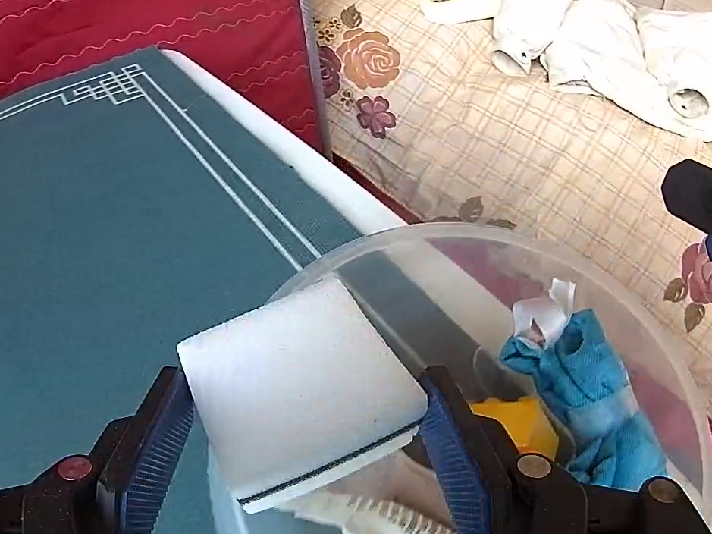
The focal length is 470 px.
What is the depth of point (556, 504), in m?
0.06
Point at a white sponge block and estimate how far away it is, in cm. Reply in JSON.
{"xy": [302, 396], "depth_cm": 10.4}
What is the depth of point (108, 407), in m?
0.19
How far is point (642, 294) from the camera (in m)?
0.68
